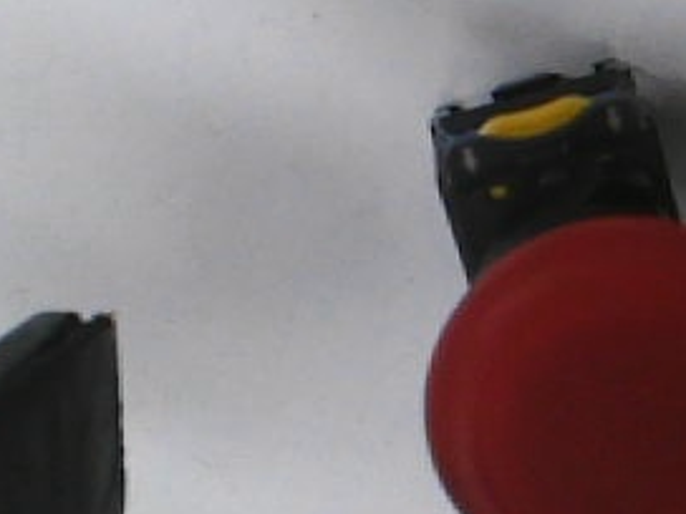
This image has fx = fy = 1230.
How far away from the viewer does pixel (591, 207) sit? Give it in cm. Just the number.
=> 14.9
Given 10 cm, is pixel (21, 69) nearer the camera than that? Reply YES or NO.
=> NO.
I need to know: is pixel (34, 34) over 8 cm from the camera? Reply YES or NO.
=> YES.
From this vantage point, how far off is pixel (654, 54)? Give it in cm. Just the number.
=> 18.3
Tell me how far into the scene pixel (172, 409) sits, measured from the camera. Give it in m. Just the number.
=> 0.210
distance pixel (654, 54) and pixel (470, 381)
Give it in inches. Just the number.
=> 3.3
